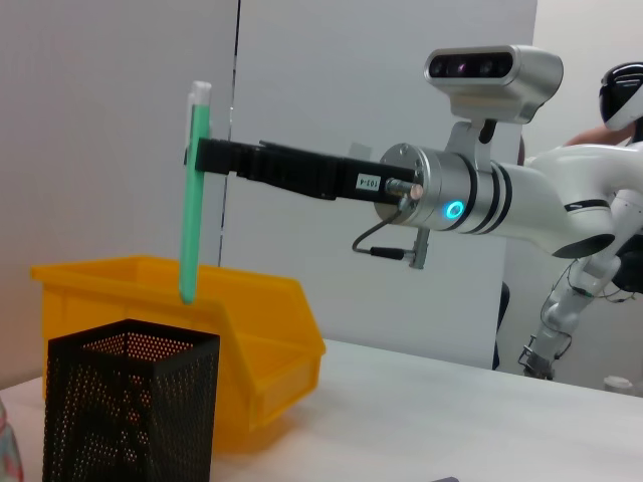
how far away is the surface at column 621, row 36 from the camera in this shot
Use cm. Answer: 229.6
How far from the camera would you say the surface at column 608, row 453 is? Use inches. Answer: 21.5
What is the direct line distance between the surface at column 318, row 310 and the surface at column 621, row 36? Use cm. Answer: 201.9
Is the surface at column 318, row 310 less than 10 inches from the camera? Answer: no
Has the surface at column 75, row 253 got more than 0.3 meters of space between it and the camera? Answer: yes
